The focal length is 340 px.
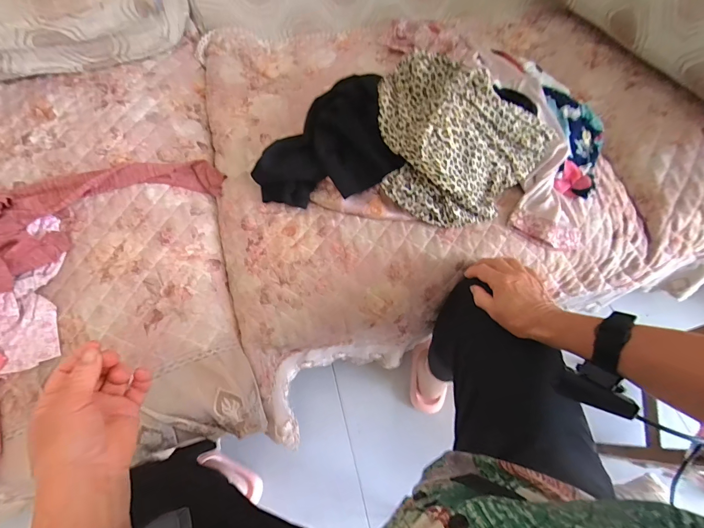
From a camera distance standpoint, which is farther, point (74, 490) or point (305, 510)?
point (305, 510)

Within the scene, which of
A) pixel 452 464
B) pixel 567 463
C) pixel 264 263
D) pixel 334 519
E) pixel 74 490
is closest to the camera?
pixel 74 490

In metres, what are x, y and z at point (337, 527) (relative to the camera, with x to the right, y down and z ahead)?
(-0.033, 0.579, 0.758)

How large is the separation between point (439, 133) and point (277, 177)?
265 mm

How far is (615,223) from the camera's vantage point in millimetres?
628

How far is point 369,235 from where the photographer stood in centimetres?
55.8

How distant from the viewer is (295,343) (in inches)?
22.13

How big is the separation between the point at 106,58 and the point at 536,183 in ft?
2.871

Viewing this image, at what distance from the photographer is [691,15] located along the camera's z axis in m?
0.619

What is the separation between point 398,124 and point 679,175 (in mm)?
569

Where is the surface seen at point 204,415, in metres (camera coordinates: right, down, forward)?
(-0.204, 0.209, 0.478)

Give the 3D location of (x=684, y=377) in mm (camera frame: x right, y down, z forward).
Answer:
(307, 105, 318)

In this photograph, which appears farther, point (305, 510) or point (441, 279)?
point (305, 510)

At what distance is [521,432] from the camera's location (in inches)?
16.14

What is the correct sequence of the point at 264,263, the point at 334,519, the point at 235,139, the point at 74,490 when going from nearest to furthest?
the point at 74,490 < the point at 264,263 < the point at 235,139 < the point at 334,519

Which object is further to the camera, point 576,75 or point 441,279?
point 576,75

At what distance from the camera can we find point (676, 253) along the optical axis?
2.184 feet

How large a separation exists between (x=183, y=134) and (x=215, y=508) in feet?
2.242

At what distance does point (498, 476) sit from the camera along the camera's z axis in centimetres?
38.3

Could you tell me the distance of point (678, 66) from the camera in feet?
2.207

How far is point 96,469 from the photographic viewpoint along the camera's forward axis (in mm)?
266

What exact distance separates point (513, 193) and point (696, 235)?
0.394 metres

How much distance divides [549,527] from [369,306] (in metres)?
0.349
